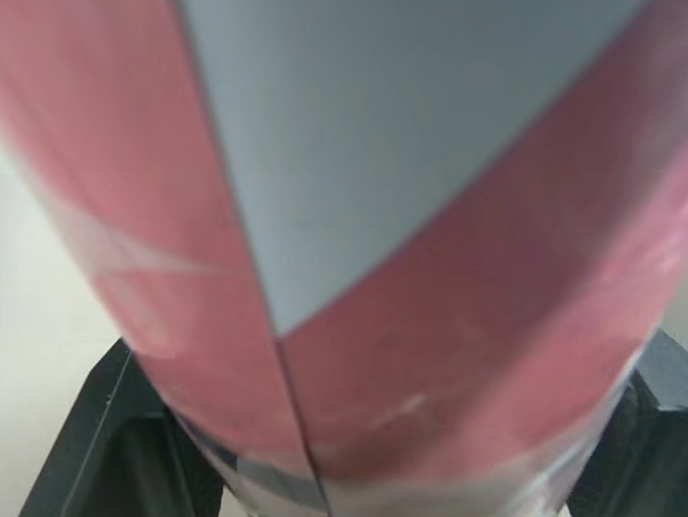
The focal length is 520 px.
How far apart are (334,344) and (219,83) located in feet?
0.097

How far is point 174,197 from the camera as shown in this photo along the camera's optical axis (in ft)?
0.182

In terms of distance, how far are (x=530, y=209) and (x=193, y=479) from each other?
55mm

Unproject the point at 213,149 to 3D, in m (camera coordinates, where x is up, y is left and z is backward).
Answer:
(0.011, 0.013, -0.051)

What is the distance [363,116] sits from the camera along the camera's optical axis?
4.9 cm

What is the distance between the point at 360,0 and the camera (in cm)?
4.6

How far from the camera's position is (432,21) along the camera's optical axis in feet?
0.156

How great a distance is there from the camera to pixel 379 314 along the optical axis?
0.056 metres

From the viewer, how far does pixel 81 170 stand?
0.203 feet

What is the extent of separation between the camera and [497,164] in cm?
5.2

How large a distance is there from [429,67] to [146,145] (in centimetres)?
3.0

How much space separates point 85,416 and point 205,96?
1.64 inches

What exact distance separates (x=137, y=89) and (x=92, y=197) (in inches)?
0.71

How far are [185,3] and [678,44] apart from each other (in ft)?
0.163

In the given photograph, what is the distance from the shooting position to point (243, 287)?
0.057m

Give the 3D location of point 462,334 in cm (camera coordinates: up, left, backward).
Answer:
(-0.8, -1.3, -5.8)

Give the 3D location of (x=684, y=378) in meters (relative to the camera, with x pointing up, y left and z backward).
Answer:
(-0.015, -0.042, -0.066)

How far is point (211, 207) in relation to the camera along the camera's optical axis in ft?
0.178
